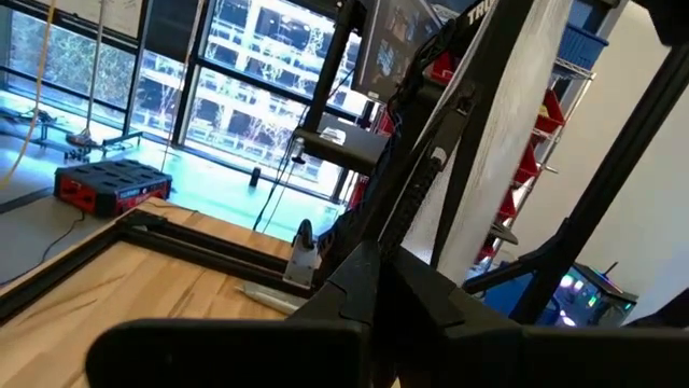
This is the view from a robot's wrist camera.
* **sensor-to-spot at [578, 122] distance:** 2.5 m
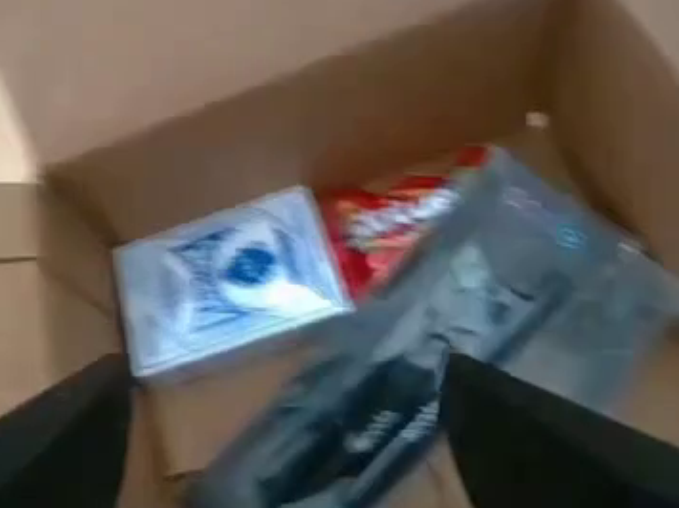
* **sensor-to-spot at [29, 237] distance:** 0.2 m
